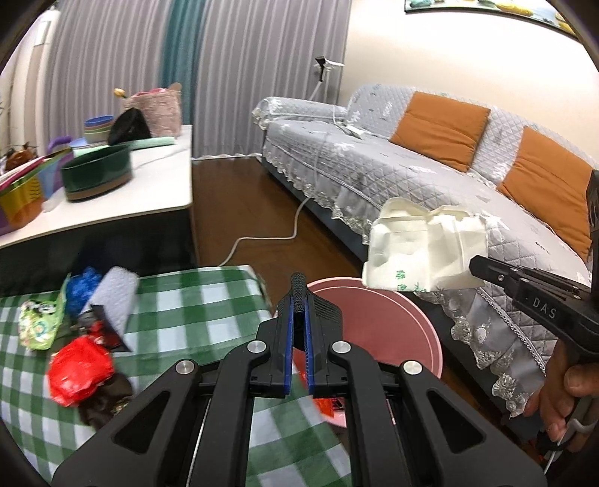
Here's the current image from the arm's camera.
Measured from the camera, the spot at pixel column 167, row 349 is 8 in away.
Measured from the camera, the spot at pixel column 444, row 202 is 18 in away.
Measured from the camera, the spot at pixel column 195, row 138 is 70 in away.
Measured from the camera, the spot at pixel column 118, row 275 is 8 in away.
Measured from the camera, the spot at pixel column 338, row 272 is 32 in away.
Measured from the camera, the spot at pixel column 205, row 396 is 2 in away.
